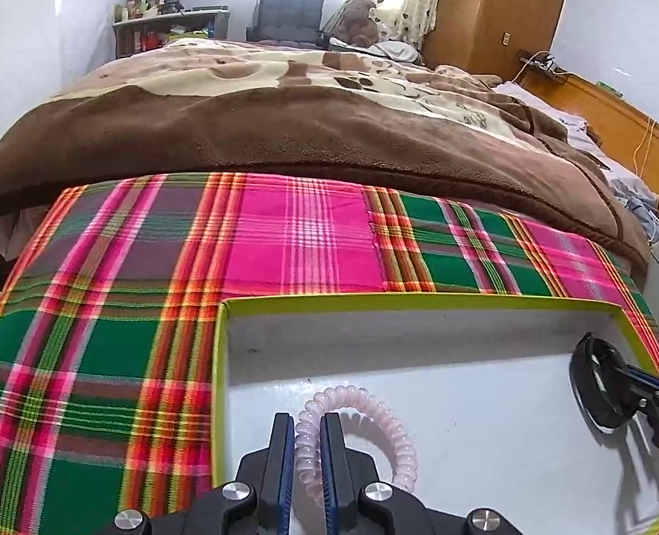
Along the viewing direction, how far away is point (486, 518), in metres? Approximately 0.053 metres.
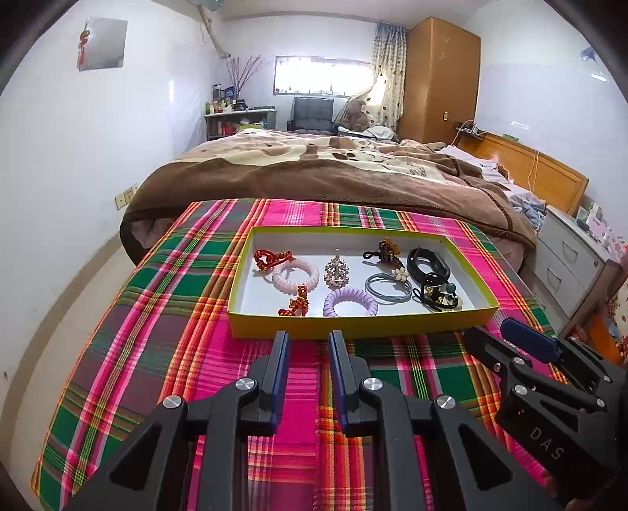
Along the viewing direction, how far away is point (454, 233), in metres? Approximately 0.401 metres.
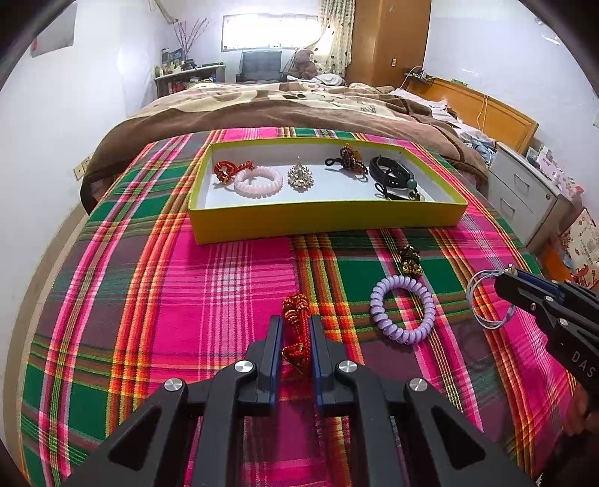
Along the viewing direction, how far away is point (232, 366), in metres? Approximately 0.075 metres.
